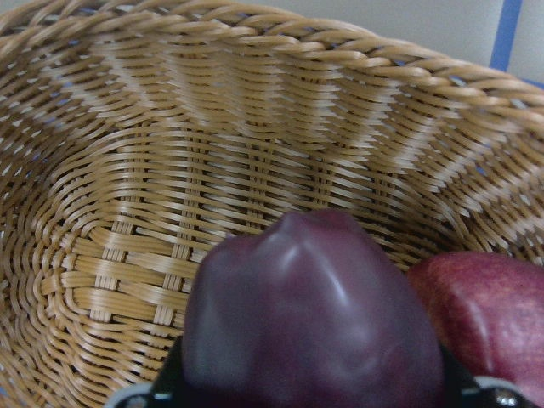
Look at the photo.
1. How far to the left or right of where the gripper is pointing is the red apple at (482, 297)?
6.0 centimeters right
